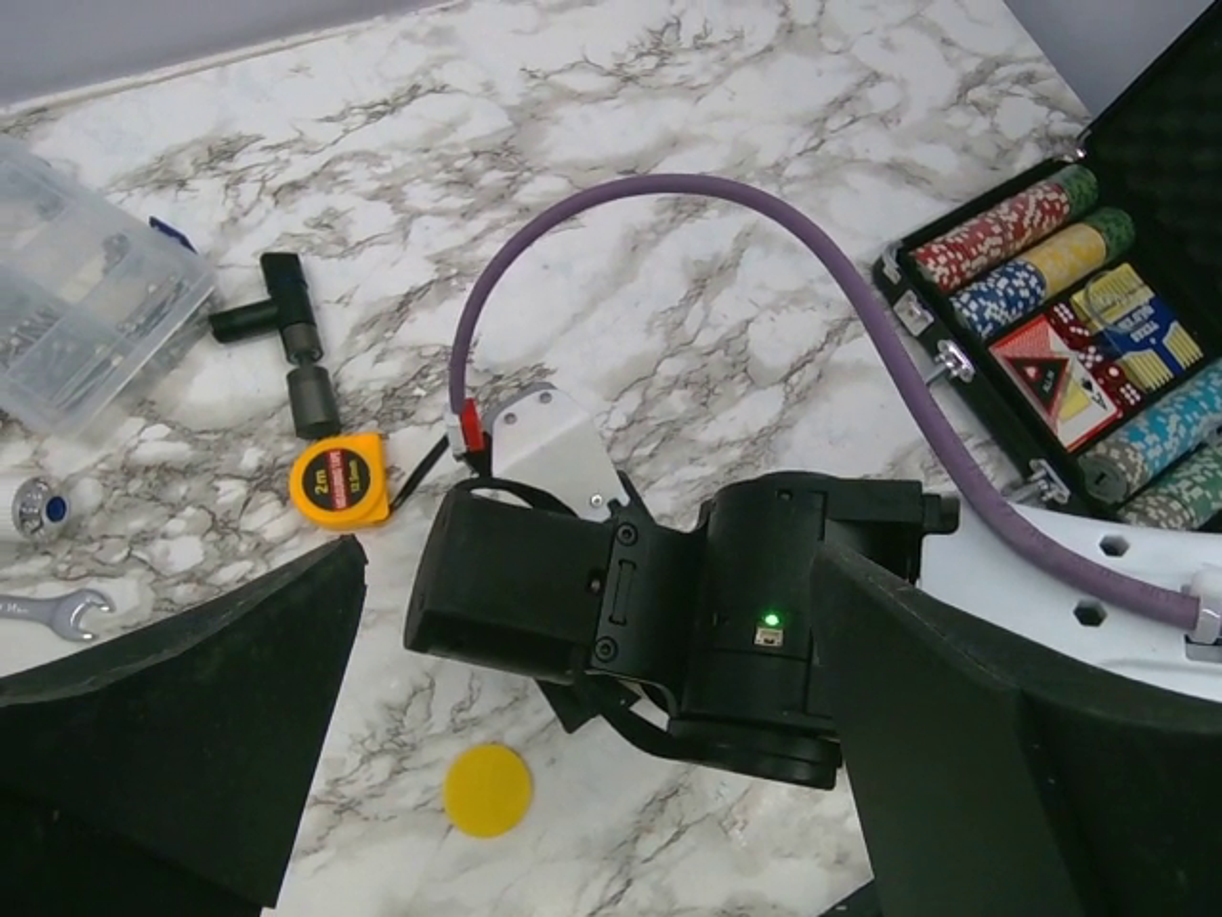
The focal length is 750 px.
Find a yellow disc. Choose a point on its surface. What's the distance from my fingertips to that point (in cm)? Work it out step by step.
Where the fingertips would meet: pixel (583, 562), depth ≈ 14.9 cm
Yellow disc: pixel (485, 793), depth ≈ 42.7 cm
Ahead = object depth − fingertip depth = 42.7 − 14.9 = 27.8 cm
Right of the fingertips ≈ -6.8 cm
Down from the fingertips ≈ 16.8 cm
Total distance = √(ahead² + right² + down²) = √(27.8² + (-6.8)² + 16.8²) = 33.2 cm
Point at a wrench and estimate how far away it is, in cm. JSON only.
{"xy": [62, 612], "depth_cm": 42.3}
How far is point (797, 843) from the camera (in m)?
0.444
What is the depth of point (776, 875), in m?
0.437
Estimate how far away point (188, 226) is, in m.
0.511
